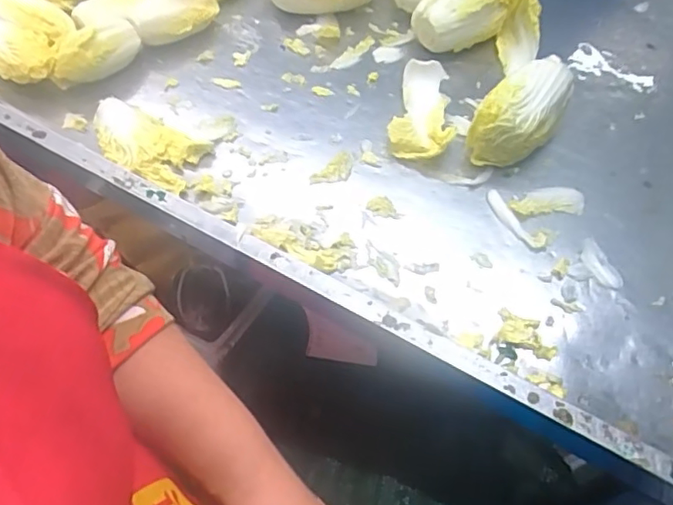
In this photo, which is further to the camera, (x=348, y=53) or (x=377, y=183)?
(x=348, y=53)

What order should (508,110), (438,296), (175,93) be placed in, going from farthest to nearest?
(175,93) > (508,110) > (438,296)

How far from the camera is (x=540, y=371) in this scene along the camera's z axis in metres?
0.469

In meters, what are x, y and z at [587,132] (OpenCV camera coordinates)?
(0.283, -0.135, 0.642)

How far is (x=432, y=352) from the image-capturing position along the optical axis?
45.8 cm

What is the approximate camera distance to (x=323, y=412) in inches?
29.23

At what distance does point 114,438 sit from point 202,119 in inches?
18.27

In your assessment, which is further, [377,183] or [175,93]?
[175,93]

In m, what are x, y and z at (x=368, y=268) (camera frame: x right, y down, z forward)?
(0.029, 0.015, 0.527)

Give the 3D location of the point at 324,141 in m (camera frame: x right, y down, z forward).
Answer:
(-0.012, -0.120, 0.621)

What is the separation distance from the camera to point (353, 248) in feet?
1.758

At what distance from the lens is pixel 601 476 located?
2.889 ft

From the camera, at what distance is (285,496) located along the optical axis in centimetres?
29.3

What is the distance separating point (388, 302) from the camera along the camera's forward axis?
496 mm

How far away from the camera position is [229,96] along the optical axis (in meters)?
0.658

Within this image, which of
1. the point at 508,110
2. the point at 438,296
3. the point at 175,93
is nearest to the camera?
the point at 438,296

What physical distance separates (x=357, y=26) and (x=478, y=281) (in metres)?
0.397

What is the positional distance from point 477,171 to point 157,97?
1.194 feet

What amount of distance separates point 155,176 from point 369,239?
0.712ft

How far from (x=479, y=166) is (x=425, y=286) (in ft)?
0.546

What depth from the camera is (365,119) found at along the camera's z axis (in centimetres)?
64.5

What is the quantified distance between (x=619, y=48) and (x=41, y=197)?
706 millimetres

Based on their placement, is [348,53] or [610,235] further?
[348,53]
